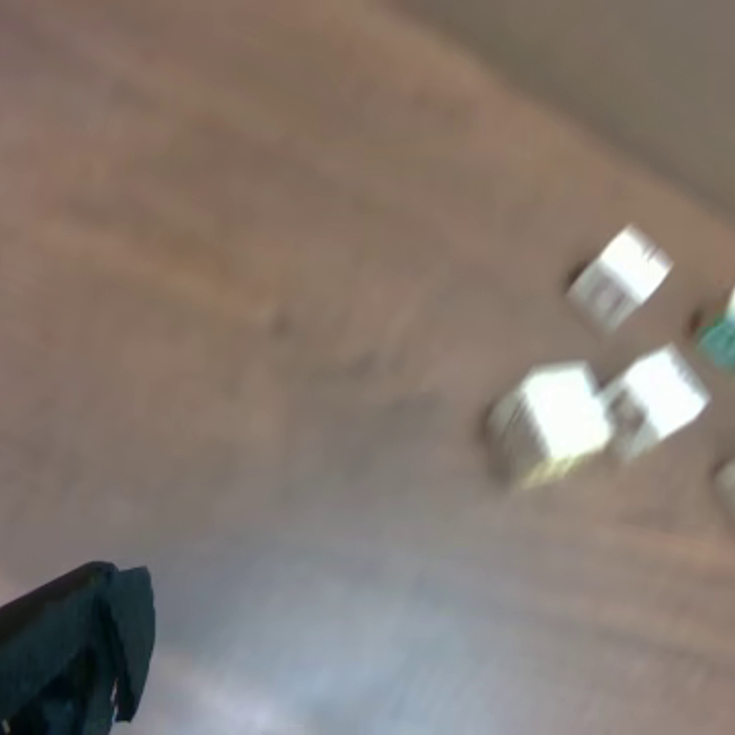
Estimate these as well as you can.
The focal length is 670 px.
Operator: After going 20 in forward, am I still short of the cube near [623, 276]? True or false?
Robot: False
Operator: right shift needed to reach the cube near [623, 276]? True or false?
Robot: True
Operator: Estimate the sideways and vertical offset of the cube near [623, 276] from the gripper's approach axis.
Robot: Right by 3.1 in, down by 1.0 in
